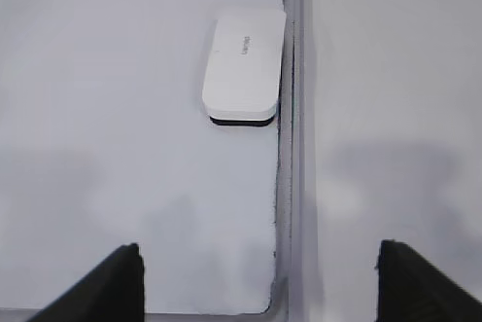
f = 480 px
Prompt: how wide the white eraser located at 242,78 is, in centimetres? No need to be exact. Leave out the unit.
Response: 6

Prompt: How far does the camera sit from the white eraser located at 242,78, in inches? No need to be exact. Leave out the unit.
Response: 15

